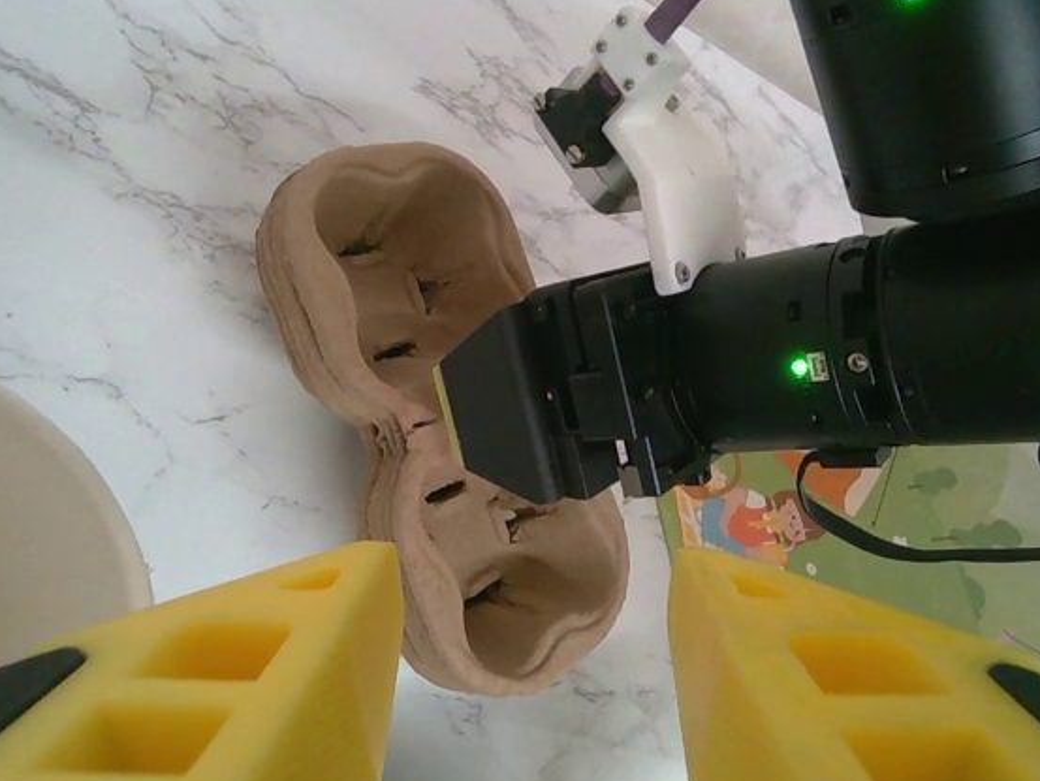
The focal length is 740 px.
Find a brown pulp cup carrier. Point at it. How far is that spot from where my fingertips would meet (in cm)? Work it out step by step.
Where the fingertips would meet: at (539, 582), depth ~ 9.5 cm
Brown pulp cup carrier: at (390, 247), depth ~ 32.2 cm
Ahead = object depth - fingertip depth = 32.2 - 9.5 = 22.7 cm
Right of the fingertips ~ -6.3 cm
Down from the fingertips ~ -7.5 cm
Total distance = sqrt(ahead**2 + right**2 + down**2) = sqrt(22.7**2 + (-6.3)**2 + (-7.5)**2) = 24.7 cm
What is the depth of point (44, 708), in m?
0.057
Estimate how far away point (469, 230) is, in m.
0.317
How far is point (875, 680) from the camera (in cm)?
7.1
